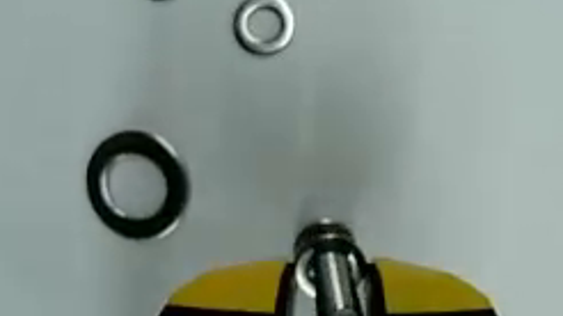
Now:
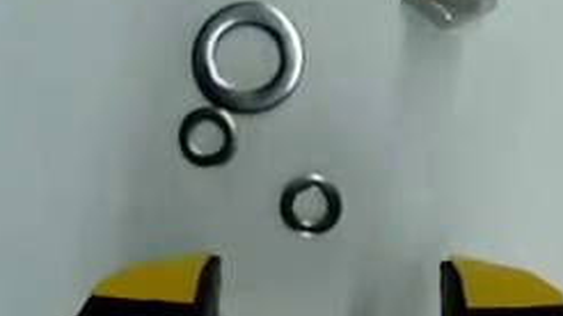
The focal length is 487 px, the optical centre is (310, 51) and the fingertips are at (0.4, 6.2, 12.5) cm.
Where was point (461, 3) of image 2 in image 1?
out of view
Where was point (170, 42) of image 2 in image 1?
out of view
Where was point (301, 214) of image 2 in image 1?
[254, 33]
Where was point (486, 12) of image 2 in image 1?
out of view
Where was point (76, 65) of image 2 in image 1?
out of view
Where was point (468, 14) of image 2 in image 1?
out of view
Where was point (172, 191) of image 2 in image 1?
[130, 26]
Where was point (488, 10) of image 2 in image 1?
out of view
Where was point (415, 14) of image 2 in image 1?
out of view
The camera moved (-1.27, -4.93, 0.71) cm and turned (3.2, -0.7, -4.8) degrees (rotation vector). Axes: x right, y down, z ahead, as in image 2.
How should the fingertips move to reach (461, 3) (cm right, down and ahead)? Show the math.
Match in image 1: out of view, so can't triangulate
Depth by eye: about 14.5 cm
Right of the camera: about 4.7 cm
Down from the camera: about -1.5 cm
From the fingertips = (right, down, depth) - fingertips = (4.7, -1.5, 14.5) - (0.4, 6.2, 12.5) = (4.3, -7.7, 2.0) cm
Between the fingers? no
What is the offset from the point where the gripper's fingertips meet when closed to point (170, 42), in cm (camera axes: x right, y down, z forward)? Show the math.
Match in image 1: out of view, so can't triangulate
Depth by eye: about 15.6 cm
Right of the camera = (x - centre x) * depth / focal length = (170 - 310) * 15.6 / 487 = -4.5 cm
Down from the camera = (y - centre y) * depth / focal length = (42 - 51) * 15.6 / 487 = -0.3 cm
From the fingertips = (right, down, depth) - fingertips = (-4.5, -0.3, 15.6) - (0.4, 6.2, 12.5) = (-4.9, -6.5, 3.1) cm
Between the fingers? no
